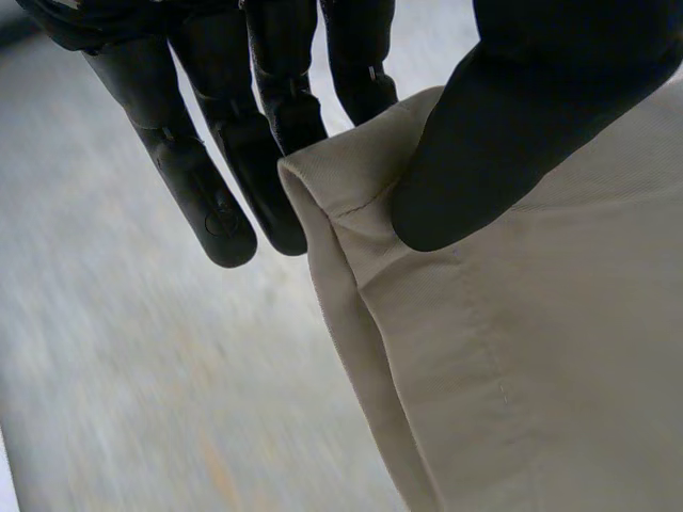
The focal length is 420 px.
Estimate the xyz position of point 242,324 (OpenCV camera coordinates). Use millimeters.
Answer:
(-147, 96, 618)

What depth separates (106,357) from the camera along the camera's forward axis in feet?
2.088

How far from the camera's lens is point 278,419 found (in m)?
0.556

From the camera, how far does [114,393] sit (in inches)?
24.10

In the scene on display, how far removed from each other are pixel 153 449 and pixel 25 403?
23.5 cm

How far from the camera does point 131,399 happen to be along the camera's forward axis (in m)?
0.604

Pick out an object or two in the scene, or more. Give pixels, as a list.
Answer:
- beige garment (512, 364)

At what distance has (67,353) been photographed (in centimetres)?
65.0

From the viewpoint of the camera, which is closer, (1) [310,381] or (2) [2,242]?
(1) [310,381]

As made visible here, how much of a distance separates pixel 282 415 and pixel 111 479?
0.828 ft

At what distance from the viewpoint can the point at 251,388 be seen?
0.579 m

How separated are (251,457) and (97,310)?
35.0cm

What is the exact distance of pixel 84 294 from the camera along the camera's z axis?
0.686m

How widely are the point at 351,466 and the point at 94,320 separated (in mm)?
462

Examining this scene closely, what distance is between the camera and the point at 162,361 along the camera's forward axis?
0.618 meters

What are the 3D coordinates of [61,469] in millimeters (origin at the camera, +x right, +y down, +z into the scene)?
(-396, 297, 585)
